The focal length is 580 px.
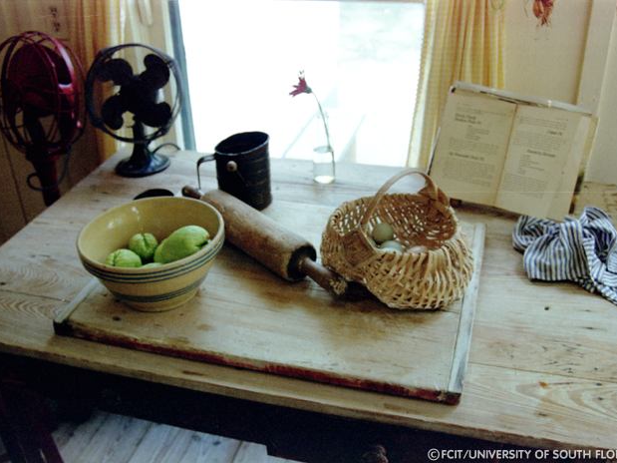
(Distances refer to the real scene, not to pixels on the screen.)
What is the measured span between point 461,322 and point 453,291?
5cm

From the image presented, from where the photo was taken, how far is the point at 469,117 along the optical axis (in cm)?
126

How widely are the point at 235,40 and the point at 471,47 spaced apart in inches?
36.0

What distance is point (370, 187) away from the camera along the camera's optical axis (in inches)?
57.2

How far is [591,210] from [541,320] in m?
0.39

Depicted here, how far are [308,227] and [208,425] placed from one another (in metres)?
0.47

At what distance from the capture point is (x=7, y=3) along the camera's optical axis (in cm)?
176

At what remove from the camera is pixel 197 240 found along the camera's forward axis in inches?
40.1

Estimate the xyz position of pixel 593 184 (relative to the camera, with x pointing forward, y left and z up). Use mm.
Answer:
(1437, -693, 115)

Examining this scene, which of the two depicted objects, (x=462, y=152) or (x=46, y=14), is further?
(x=46, y=14)

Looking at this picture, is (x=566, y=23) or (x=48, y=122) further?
(x=48, y=122)

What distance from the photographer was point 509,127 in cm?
123

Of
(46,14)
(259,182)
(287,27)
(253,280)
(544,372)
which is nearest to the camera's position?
(544,372)

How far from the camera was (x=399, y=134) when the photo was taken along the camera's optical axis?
2.27 meters

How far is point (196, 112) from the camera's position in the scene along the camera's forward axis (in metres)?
1.97

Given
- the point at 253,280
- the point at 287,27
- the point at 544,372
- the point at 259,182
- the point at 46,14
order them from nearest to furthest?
the point at 544,372 → the point at 253,280 → the point at 259,182 → the point at 46,14 → the point at 287,27

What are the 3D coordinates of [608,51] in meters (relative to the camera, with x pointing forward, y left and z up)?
(1.38, -0.70, 0.42)

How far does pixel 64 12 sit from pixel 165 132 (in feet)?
1.76

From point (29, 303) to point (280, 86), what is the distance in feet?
4.33

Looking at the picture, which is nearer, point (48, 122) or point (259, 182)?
point (259, 182)

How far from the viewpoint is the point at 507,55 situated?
1.45m

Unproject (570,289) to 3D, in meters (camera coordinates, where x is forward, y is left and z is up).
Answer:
(1.09, -0.48, -0.11)

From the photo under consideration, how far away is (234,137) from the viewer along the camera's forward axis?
1.38m
